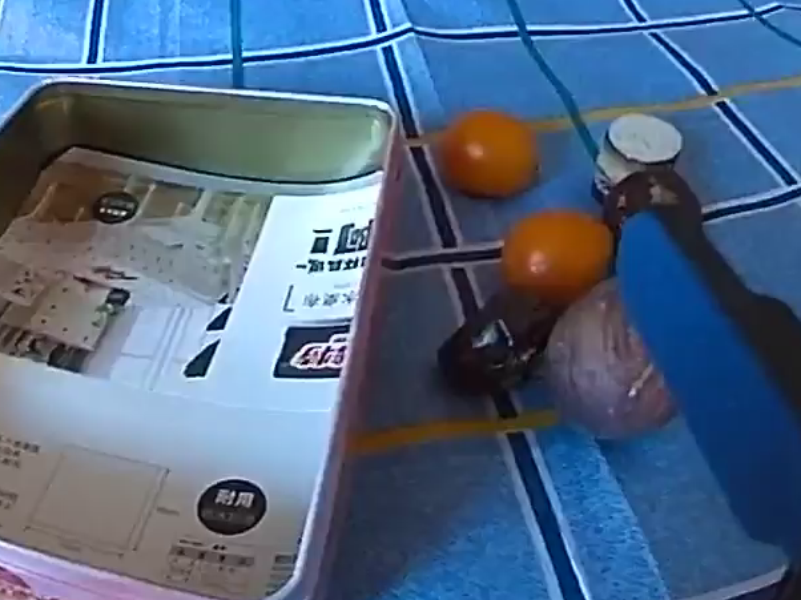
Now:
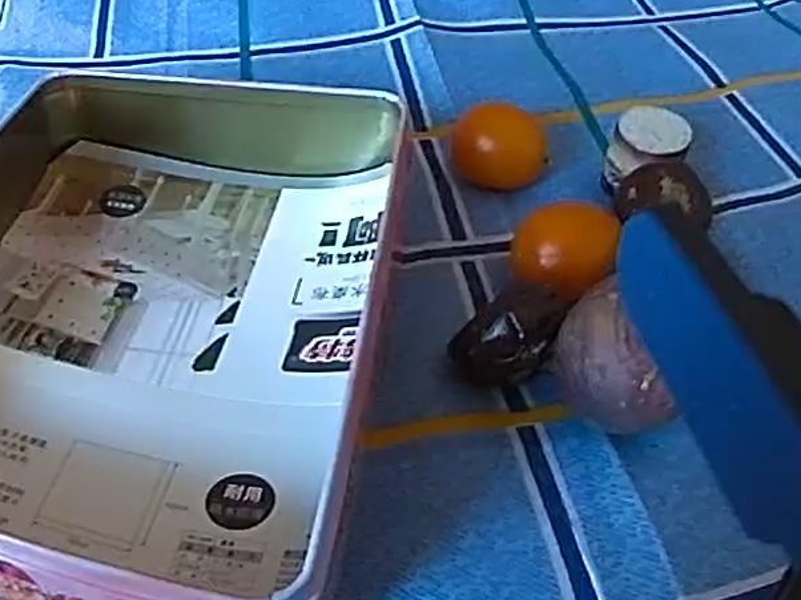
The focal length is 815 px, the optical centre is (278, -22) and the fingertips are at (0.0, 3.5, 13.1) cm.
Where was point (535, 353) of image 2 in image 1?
[525, 359]
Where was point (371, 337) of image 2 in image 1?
[362, 343]
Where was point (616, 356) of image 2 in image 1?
[604, 363]
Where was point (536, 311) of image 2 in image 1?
[526, 319]
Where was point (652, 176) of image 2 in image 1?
[642, 184]
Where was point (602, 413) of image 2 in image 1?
[591, 418]
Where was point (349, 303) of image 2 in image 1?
[339, 310]
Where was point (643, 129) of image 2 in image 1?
[633, 137]
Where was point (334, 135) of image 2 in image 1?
[326, 142]
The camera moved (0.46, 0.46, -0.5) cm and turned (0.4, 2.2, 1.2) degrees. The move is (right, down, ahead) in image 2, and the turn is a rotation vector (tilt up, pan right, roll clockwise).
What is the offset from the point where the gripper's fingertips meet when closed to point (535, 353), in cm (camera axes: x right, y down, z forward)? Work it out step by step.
In image 1: (525, 359)
Lens distortion: too large to triangulate
Depth: about 20.6 cm
Right of the camera: about 7.3 cm
Down from the camera: about 10.6 cm
Offset = (right, down, depth) - fingertips = (7.3, 10.6, 20.6) - (0.0, 3.5, 13.1) = (7.3, 7.1, 7.5) cm
Between the fingers? no
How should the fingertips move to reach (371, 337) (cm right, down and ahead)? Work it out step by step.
In image 1: (362, 343)
Lens distortion: too large to triangulate
Depth: about 20.6 cm
Right of the camera: about 2.6 cm
Down from the camera: about 9.8 cm
Offset = (right, down, depth) - fingertips = (2.6, 9.8, 20.6) - (0.0, 3.5, 13.1) = (2.6, 6.3, 7.5) cm
Between the fingers? no
